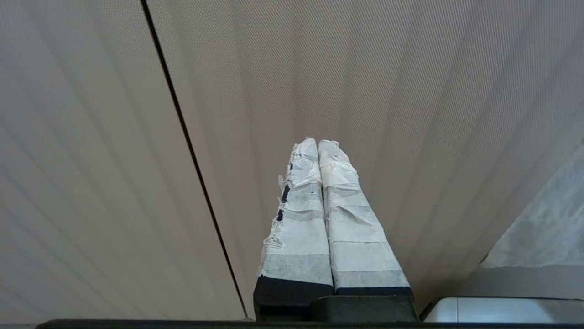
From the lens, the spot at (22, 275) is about 504 millimeters away.
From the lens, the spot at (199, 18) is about 214 millimeters away.
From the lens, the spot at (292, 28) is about 221 millimeters away.
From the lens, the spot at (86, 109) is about 269 millimeters away.
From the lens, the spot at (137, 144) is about 298 millimeters away.
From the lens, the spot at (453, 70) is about 247 millimeters away.
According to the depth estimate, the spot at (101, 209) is 372 millimeters from the camera.
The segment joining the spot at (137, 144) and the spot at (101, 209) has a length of 136 millimeters.
